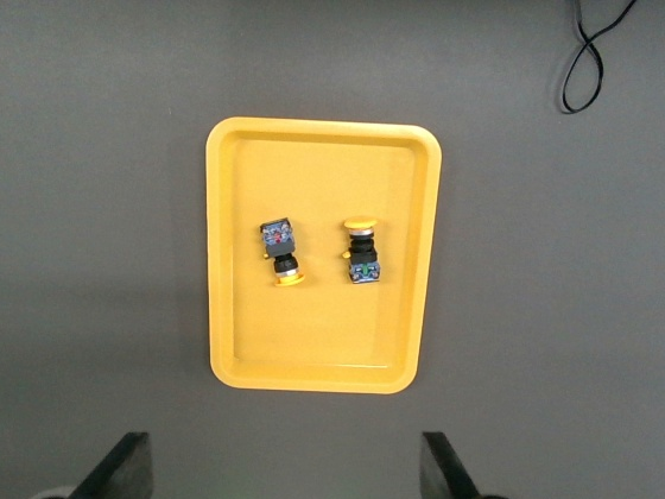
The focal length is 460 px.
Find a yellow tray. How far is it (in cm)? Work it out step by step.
Location: (325, 333)
Edge pixels: (313, 390), (325, 121)
Apparent size = √((325 - 313)² + (390 - 121)²) = 269 px
Physical size ≈ 33.2 cm
Depth = focal length · physical size / apparent size = 460 · 33.2 / 269 = 56.8 cm
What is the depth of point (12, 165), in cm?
55.1
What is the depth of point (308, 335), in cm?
60.6
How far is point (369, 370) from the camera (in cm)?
61.3
